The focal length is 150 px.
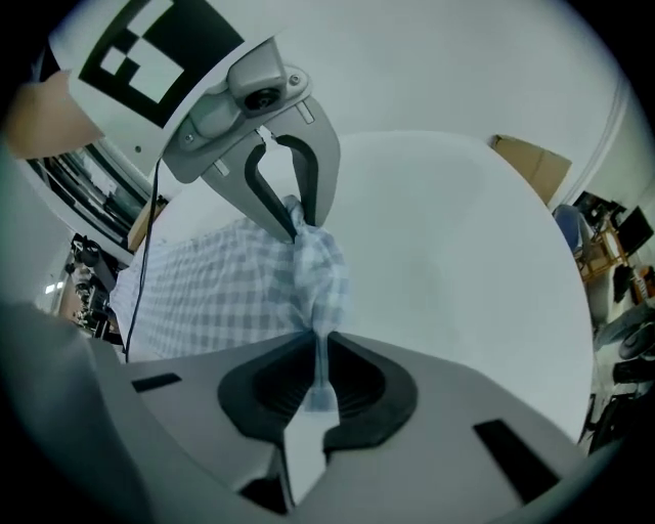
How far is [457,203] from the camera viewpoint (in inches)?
5.32

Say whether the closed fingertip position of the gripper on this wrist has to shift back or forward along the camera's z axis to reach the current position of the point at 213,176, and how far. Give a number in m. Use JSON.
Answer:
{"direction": "back", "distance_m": 0.023}

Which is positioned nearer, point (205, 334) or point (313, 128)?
point (313, 128)

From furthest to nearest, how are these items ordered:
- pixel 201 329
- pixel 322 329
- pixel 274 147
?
pixel 274 147, pixel 201 329, pixel 322 329

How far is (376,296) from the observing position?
0.375ft

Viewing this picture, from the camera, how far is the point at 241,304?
138mm

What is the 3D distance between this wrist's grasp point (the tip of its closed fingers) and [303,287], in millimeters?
36

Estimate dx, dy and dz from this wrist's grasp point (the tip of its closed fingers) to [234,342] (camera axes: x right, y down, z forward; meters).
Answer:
(-0.082, 0.031, 0.023)

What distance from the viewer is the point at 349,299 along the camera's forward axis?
12.2 cm

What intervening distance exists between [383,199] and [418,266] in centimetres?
8.9

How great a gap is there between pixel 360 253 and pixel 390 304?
5.1cm

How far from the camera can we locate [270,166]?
1.011 ft

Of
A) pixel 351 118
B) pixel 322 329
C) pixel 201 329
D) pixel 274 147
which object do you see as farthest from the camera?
pixel 274 147

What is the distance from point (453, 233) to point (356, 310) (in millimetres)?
116

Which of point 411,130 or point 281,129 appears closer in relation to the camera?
point 281,129

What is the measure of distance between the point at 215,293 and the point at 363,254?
0.164 m

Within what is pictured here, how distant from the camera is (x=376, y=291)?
0.116m

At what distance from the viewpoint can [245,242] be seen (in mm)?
175

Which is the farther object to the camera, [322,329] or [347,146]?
[347,146]

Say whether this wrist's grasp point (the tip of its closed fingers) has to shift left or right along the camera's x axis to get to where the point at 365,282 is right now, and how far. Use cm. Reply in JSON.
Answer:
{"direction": "right", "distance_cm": 4.0}

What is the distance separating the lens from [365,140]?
0.851 feet

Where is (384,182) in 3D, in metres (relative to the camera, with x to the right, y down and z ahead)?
(0.076, -0.096, 0.179)

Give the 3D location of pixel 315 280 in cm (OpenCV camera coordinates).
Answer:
(-0.7, 1.9, 12.7)

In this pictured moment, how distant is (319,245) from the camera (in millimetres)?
141

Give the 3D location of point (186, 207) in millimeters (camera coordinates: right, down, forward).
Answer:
(-430, -158, 376)

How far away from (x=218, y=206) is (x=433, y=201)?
378mm

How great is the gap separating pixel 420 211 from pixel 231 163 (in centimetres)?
17.1
